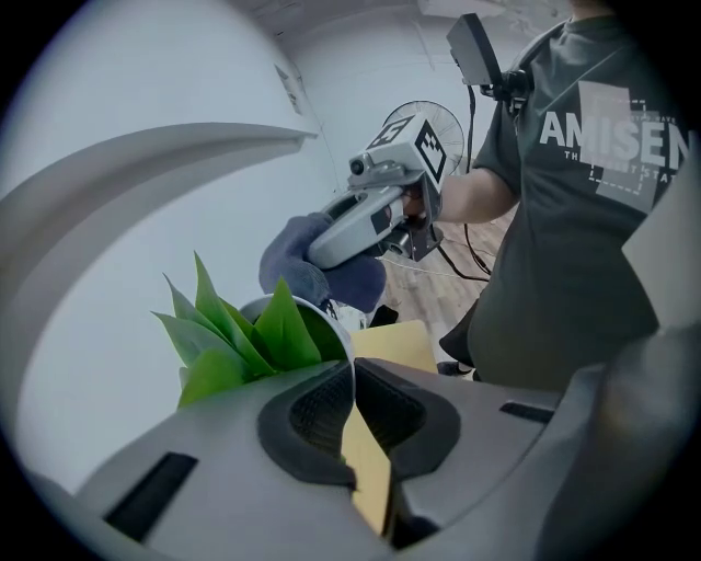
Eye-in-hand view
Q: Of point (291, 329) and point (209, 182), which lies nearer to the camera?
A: point (291, 329)
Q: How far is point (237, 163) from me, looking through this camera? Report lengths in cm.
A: 59.8cm
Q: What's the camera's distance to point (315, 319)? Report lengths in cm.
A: 11.6cm
